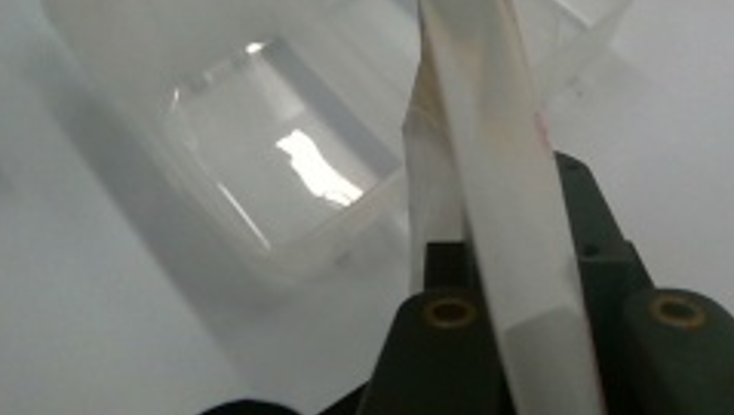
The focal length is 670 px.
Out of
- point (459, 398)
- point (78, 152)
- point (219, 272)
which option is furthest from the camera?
point (78, 152)

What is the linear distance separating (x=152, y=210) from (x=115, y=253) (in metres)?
0.024

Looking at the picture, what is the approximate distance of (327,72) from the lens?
13.80 inches

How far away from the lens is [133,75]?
0.324 metres

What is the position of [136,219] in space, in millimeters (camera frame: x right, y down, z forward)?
(-104, 5, 323)

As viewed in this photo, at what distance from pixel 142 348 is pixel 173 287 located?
0.091 ft

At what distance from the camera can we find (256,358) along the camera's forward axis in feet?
0.949

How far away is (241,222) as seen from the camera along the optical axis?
0.318 metres

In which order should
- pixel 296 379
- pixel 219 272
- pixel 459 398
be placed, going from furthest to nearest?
pixel 219 272 → pixel 296 379 → pixel 459 398

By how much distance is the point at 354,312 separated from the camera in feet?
0.961

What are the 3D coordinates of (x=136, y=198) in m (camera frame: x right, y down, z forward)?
(-0.105, -0.005, 0.328)

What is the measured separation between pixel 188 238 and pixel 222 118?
0.065m

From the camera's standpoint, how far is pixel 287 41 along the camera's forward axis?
361 mm

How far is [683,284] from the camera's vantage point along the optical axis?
11.08 inches

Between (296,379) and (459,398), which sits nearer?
(459,398)

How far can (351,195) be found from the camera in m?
0.318

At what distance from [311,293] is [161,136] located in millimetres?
111

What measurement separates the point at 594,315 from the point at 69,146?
321mm

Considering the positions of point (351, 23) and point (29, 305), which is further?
point (351, 23)

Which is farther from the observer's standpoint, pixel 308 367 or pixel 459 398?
pixel 308 367

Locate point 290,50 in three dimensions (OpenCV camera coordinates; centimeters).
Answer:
(-4.0, -8.3, 35.9)

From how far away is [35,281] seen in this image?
1.032 ft

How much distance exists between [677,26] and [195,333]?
11.41 inches
